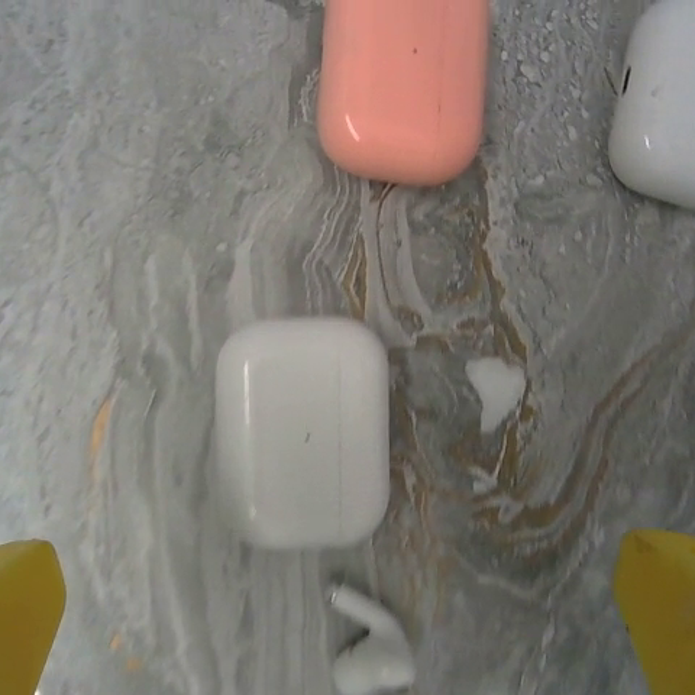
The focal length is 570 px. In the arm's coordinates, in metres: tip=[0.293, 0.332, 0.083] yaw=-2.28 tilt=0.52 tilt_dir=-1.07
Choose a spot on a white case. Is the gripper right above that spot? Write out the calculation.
White case: at (301, 430)
Spot straight below the gripper: (301, 500)
Offset right in the image ~ 0.001 m
Offset up in the image ~ 0.018 m
Image right, in the arm's axes = (cos(yaw), sin(yaw)) = (cos(-2.28), sin(-2.28)) = (-0.651, -0.759)
Image up, in the arm's axes = (-sin(yaw), cos(yaw)) = (0.759, -0.651)
Move = offset right * image right + offset up * image up = 0.001 * (-0.651, -0.759) + 0.018 * (0.759, -0.651) = (0.013, -0.012) m
Target = tip + move = (0.293, 0.332) + (0.013, -0.012) = (0.306, 0.320) m
Distance to move = sqrt(0.013**2 + (-0.012)**2) = 0.018 m
Lined up (within 0.02 m)? 0.018 < 0.02, so yes
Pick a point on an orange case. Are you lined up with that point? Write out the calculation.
Orange case: at (403, 89)
Spot straight below the gripper: (301, 500)
Offset right in the image ~ 0.028 m
Offset up in the image ~ 0.103 m
Image right, in the arm's axes = (cos(yaw), sin(yaw)) = (cos(-2.28), sin(-2.28)) = (-0.651, -0.759)
Image up, in the arm's axes = (-sin(yaw), cos(yaw)) = (0.759, -0.651)
Move = offset right * image right + offset up * image up = 0.028 * (-0.651, -0.759) + 0.103 * (0.759, -0.651) = (0.060, -0.088) m
Target = tip + move = (0.293, 0.332) + (0.060, -0.088) = (0.353, 0.244) m
Distance to move = sqrt(0.060**2 + (-0.088)**2) = 0.107 m
Lined up (within 0.02 m)? 0.107 >= 0.02, so no
